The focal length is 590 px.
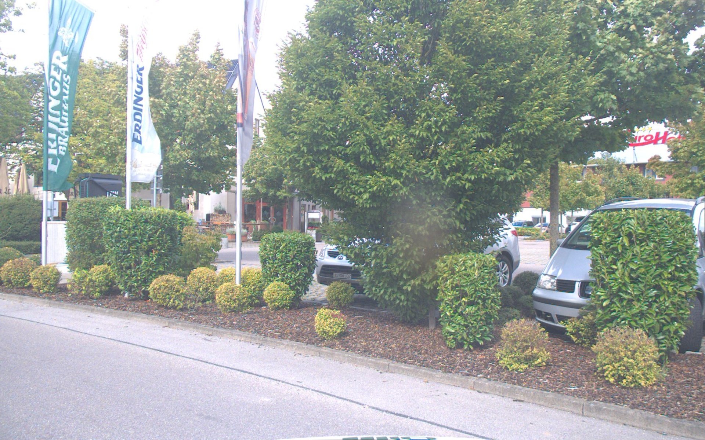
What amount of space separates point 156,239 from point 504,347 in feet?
20.1

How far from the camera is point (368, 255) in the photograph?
714 centimetres

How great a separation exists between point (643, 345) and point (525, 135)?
236cm

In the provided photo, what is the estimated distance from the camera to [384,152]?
611cm

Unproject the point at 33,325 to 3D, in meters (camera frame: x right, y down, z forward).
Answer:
(-4.79, 1.53, 8.72)

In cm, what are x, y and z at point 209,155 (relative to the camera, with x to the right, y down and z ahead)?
(-441, -173, 1757)

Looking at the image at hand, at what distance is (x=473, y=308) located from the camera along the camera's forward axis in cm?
604

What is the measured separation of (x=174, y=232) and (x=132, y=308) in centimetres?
138

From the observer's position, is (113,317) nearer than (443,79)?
No

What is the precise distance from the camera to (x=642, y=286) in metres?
5.52

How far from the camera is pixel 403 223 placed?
6509 mm

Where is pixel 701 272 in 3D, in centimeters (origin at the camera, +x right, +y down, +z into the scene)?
(334, 52, 576)

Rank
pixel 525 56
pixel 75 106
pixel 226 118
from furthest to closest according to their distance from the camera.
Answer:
pixel 226 118, pixel 75 106, pixel 525 56

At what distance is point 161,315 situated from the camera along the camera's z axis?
912 centimetres

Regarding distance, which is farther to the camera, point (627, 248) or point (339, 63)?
point (339, 63)

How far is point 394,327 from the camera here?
282 inches

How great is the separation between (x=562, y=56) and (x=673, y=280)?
2832mm

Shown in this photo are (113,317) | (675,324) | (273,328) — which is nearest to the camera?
(675,324)

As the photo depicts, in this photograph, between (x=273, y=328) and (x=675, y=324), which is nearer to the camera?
(x=675, y=324)

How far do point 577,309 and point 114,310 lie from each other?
7001 mm

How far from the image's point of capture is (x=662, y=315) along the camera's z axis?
602 cm

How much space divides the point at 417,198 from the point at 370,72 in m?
1.41

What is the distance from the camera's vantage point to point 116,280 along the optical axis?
11.6m
